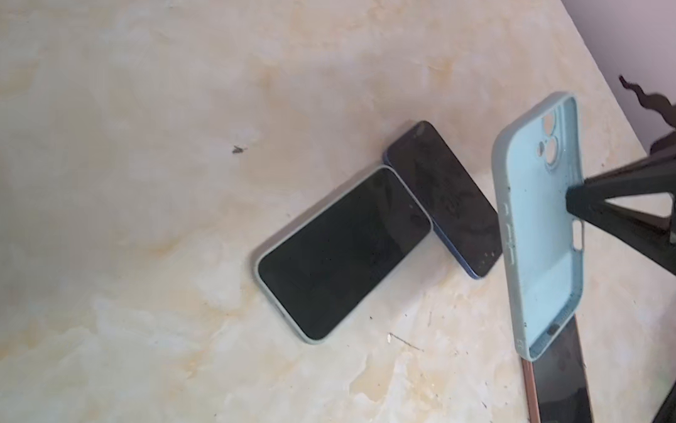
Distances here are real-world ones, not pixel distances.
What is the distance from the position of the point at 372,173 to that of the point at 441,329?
0.464 ft

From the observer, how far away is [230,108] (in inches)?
13.97

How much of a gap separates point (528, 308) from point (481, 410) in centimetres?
14.4

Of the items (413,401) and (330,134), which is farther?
(330,134)

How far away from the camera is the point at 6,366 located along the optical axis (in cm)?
25.5

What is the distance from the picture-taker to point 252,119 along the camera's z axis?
1.175ft

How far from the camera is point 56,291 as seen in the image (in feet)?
0.90

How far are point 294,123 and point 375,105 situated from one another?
0.09 metres

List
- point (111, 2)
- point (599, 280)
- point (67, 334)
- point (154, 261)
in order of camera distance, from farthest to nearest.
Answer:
point (599, 280), point (111, 2), point (154, 261), point (67, 334)

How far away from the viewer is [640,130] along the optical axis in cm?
65.2

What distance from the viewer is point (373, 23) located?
44.9 cm

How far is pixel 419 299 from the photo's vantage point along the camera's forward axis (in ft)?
1.17

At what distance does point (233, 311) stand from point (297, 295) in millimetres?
43

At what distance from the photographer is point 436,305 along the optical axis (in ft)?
1.18

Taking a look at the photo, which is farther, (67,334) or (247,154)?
(247,154)

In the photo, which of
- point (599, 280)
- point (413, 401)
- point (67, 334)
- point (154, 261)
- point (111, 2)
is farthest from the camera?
point (599, 280)

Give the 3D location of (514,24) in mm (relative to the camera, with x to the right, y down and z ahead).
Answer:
(245, -241, 554)

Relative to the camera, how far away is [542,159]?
0.23 m

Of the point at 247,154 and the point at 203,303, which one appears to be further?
the point at 247,154

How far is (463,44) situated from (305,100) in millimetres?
232

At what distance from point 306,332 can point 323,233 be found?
7.3 centimetres

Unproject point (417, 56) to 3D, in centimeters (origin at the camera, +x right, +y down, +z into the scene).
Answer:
(8.9, -15.7, 45.8)

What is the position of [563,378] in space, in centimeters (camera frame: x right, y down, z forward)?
(21.8, 15.1, 36.9)
